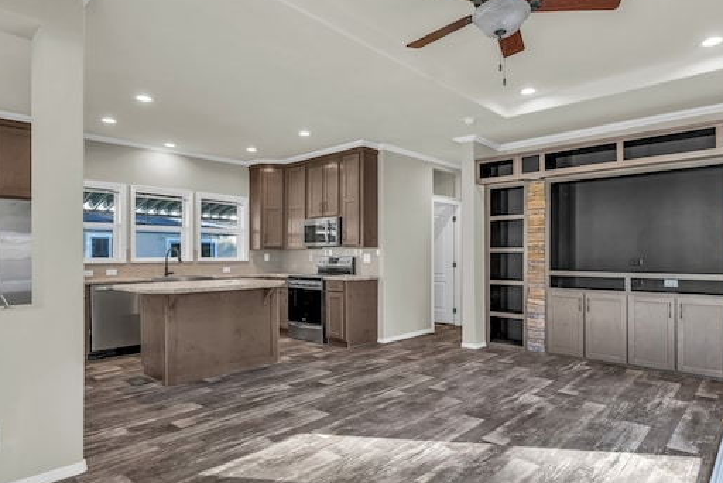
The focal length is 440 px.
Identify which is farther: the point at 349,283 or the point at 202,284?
the point at 349,283

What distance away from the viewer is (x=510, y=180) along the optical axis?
219 inches

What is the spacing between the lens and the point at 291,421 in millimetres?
3195

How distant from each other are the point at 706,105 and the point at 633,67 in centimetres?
119

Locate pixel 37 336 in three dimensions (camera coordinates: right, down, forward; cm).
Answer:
(-166, 49, 231)

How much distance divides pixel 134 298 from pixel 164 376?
1.67 metres

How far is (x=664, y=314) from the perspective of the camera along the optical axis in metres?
4.46

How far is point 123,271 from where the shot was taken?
5.87 m

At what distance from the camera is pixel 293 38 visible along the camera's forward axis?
308cm

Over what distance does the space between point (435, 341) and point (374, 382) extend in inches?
84.0

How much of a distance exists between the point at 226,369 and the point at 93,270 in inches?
98.4

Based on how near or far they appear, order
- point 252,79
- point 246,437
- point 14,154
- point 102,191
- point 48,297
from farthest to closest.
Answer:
point 102,191
point 14,154
point 252,79
point 246,437
point 48,297

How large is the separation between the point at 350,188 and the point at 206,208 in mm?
2372

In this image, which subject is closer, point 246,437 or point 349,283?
point 246,437

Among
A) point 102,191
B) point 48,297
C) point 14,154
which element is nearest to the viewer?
point 48,297

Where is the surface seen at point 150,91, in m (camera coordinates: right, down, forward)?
(-1.94, -1.39, 4.14)

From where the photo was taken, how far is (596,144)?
4953 mm

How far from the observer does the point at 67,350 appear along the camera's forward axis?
2390mm

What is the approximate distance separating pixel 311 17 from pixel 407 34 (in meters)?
0.77

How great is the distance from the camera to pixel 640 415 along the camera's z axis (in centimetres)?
326

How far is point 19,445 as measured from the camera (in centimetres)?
225

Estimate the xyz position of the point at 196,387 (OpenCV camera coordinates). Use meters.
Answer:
(-1.49, 1.33, 4.02)

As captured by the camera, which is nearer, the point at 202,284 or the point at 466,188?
the point at 202,284
